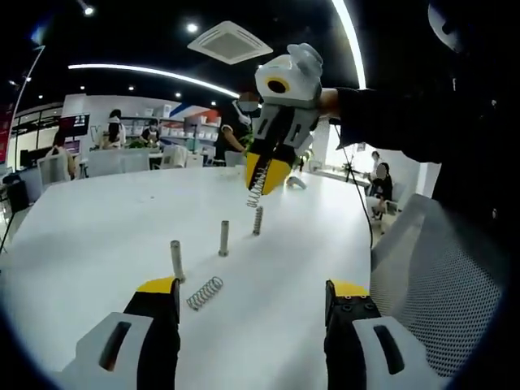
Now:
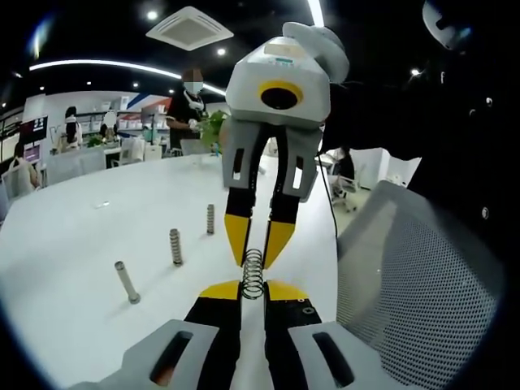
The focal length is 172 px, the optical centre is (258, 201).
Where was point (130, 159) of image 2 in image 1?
[171, 165]
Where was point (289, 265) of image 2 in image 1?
[326, 266]
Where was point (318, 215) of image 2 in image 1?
[354, 230]
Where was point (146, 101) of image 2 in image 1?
[189, 112]
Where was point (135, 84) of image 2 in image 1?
[177, 94]
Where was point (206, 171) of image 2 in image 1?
hidden
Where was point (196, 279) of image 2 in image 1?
[240, 269]
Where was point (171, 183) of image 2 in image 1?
[216, 188]
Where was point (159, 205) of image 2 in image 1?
[206, 206]
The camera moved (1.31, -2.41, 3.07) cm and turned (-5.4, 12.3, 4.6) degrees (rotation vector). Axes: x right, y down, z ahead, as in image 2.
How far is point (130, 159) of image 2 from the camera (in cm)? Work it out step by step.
Match in image 1: (171, 165)
Lens distortion: too large to triangulate
Depth ≈ 214.0 cm
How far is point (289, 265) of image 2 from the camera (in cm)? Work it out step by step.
Match in image 1: (326, 266)
Lens distortion: too large to triangulate
Depth ≈ 25.7 cm
